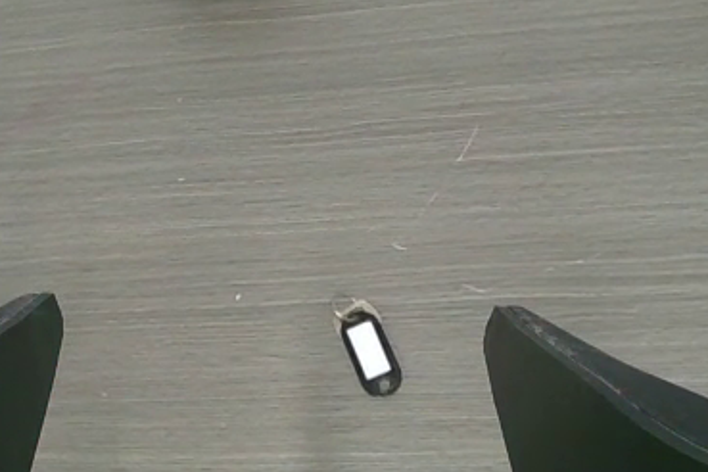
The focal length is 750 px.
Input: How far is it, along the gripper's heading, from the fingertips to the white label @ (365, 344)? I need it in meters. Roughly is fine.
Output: I'd say 0.13 meters.
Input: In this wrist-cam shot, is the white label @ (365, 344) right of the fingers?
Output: yes
